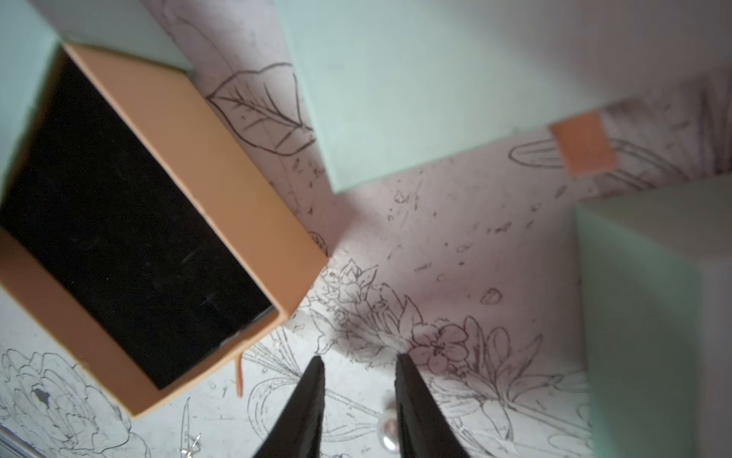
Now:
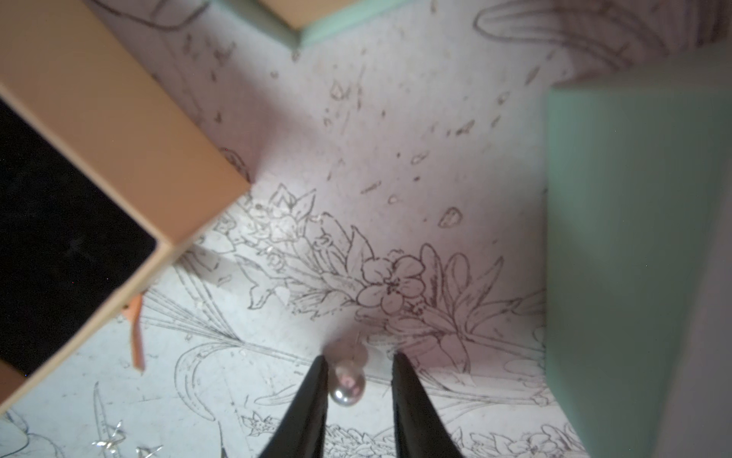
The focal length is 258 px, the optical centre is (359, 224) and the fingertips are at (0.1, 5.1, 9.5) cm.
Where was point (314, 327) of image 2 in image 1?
[368, 376]
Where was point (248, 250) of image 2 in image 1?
[320, 307]
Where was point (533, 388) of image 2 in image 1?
out of view
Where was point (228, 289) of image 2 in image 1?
[300, 335]
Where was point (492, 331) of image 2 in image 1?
[534, 402]
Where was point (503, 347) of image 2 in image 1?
[546, 420]
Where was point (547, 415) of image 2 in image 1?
out of view
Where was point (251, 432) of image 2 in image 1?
out of view
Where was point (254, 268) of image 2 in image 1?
[323, 321]
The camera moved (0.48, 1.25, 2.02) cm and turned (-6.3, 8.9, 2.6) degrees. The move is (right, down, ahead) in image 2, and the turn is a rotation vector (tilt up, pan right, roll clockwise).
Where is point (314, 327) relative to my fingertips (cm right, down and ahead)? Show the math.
Match in image 1: (368, 376)
Lens distortion: small
With the camera's turn undone = (368, 376) rotated by (6.3, -8.9, -2.6) degrees = (334, 341)
Parallax in x = 334 − 314 = 20 px
Pixels from centre = 334 − 359 = -25 px
Depth = (focal length × move right − pixels from centre × move ahead) / parallax = (258 × 0.48 − (-25) × 2.02) / 20 = (123.84 − (-50.5)) / 20 = 174.34 / 20 = 8.7 cm
Right of the camera ≈ -1.5 cm
Down from the camera ≈ 3.2 cm
From the fingertips = (right, down, depth) − fingertips = (-1.5, 3.2, 8.7) − (0.1, 5.1, 9.5) = (-1.6, -1.9, -0.8) cm
Between the fingers? no
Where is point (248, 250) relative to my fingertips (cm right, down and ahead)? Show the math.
Match in image 1: (320, 307)
Lens distortion: small
With the camera's turn undone = (320, 307) rotated by (6.3, -8.9, -2.6) degrees = (283, 281)
Parallax in x = 283 − 248 = 35 px
Pixels from centre = 283 − 359 = -76 px
Depth = (focal length × move right − pixels from centre × move ahead) / parallax = (258 × 0.48 − (-76) × 2.02) / 35 = (123.84 − (-153.52)) / 35 = 277.36 / 35 = 7.9 cm
Right of the camera = (x − centre x) × depth / focal length = (248 − 359) × 7.9 / 258 = -3.4 cm
Down from the camera = (y − centre y) × depth / focal length = (250 − 224) × 7.9 / 258 = 0.8 cm
From the fingertips = (right, down, depth) − fingertips = (-3.4, 0.8, 7.9) − (0.1, 5.1, 9.5) = (-3.5, -4.3, -1.6) cm
Between the fingers? no
